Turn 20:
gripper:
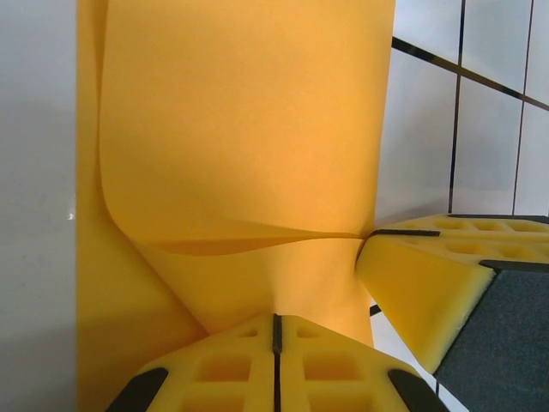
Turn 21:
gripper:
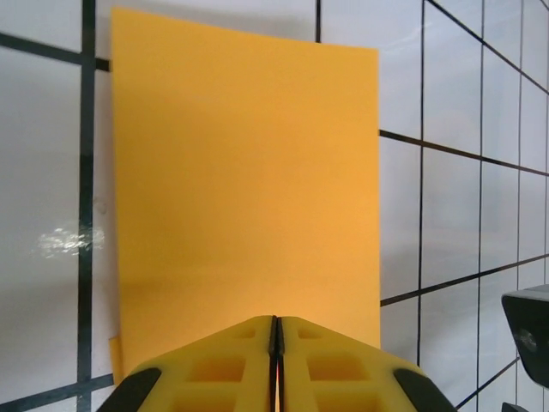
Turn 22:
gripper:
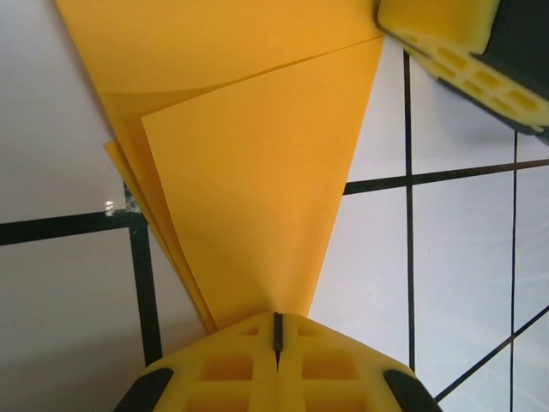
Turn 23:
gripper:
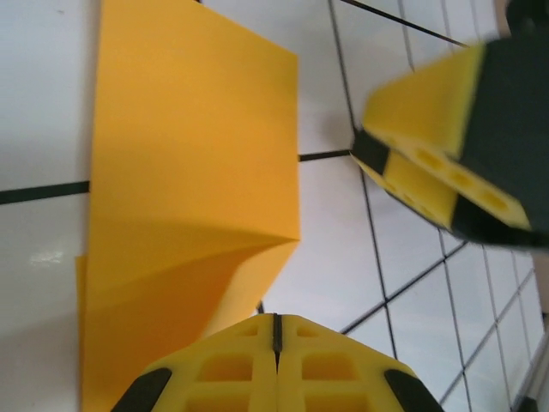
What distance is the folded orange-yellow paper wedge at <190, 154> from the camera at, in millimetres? 136
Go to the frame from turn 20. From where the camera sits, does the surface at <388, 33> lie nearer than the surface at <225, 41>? no
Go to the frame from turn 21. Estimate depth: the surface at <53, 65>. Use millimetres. 98
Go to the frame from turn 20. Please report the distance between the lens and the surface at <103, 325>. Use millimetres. 68
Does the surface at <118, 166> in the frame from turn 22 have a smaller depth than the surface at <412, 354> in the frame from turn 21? yes
